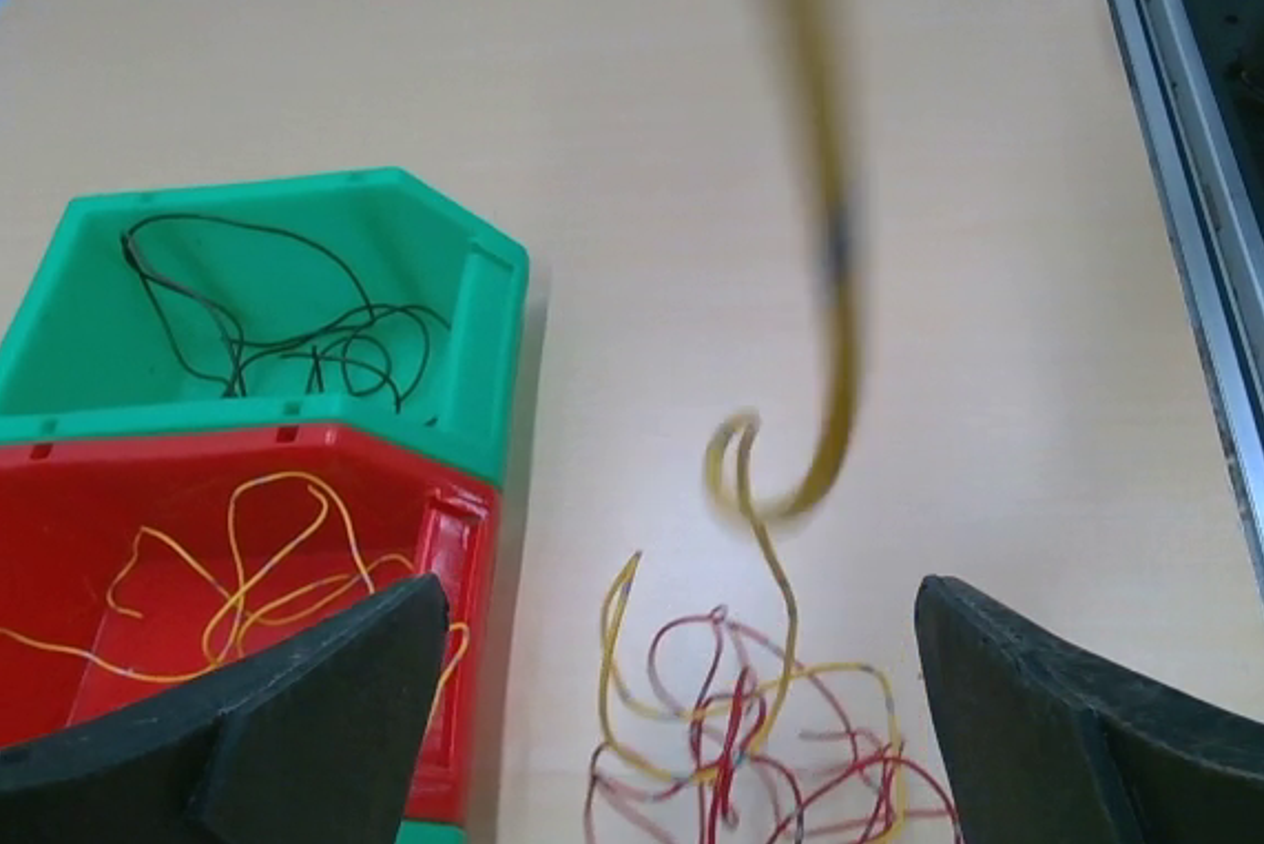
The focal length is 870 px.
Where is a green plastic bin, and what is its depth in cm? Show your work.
Pixel: (89, 364)
Edges: (30, 292), (520, 334)
Size in pixels = √((520 - 30)² + (334 - 292)²) = 492 px
Real size ≈ 18.5 cm
Distance = focal length · real size / size in pixels = 870 · 18.5 / 492 = 32.7 cm
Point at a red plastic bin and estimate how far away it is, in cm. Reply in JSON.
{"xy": [74, 497], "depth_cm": 30.6}
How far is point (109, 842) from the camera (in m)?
0.068
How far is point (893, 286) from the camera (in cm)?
39.0
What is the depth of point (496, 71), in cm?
49.2
